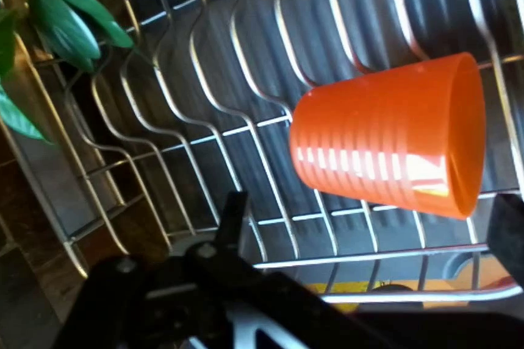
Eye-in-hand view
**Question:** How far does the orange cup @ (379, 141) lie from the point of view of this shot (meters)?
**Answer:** 0.197 meters

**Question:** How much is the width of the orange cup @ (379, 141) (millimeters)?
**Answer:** 64 millimeters

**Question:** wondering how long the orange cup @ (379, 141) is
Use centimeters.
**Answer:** 9.5 centimeters

